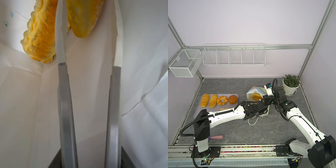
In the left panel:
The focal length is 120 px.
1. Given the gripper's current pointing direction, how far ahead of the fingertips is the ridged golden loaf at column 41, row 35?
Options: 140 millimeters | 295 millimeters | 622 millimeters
140 millimeters
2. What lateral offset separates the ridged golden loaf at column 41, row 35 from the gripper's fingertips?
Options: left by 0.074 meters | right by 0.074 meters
left by 0.074 meters
